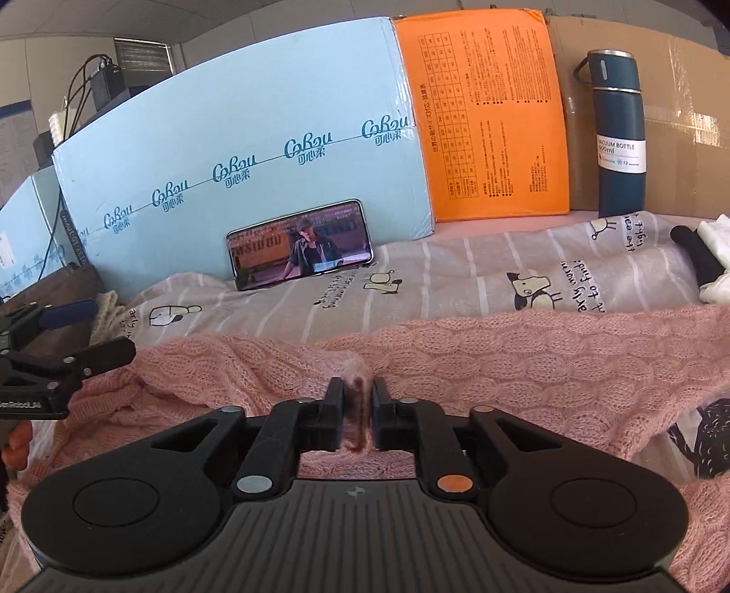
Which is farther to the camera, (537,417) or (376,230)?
(376,230)

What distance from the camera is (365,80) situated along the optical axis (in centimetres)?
31.2

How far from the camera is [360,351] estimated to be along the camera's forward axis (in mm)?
217

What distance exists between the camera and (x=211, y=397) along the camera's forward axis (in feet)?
0.64

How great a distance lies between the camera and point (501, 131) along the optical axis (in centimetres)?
36.1

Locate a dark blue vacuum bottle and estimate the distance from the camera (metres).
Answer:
(618, 137), 0.260 metres

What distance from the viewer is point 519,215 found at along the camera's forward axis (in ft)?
1.34

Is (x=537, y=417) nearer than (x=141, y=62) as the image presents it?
Yes

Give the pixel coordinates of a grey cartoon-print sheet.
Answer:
(456, 273)

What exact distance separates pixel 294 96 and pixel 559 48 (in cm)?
33.8

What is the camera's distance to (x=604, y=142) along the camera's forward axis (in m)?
0.28

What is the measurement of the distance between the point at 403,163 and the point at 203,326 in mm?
278

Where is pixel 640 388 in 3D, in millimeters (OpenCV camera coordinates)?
(150, 44, 126)

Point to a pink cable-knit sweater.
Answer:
(524, 356)

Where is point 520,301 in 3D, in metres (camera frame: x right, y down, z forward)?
(0.121, -0.002, 0.226)

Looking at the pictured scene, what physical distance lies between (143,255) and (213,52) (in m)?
4.28

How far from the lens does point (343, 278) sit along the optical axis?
0.35m

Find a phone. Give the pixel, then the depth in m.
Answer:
[298, 244], 0.378 m

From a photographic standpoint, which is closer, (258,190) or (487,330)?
(487,330)

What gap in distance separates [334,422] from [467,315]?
16.2 centimetres

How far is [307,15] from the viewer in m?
2.84
